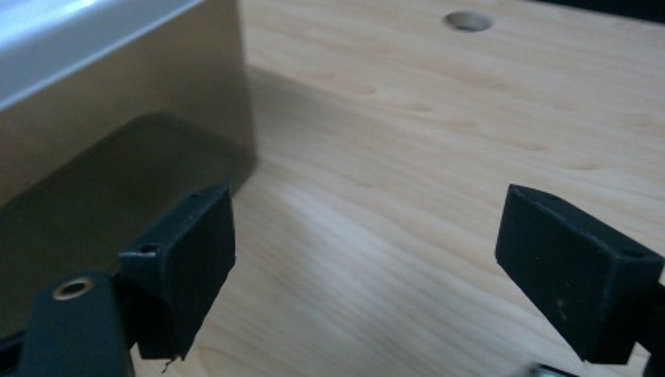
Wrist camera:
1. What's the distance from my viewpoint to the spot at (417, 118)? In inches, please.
The camera is 10.3 in from the spot at (417, 118).
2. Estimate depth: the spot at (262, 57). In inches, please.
12.8 in.
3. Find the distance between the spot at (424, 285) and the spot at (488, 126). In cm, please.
My estimate is 14.1 cm.
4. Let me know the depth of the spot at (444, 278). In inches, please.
The camera is 7.0 in from the spot at (444, 278).
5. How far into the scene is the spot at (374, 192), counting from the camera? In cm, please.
Somewhere near 21.5 cm.
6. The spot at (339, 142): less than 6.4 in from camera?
no
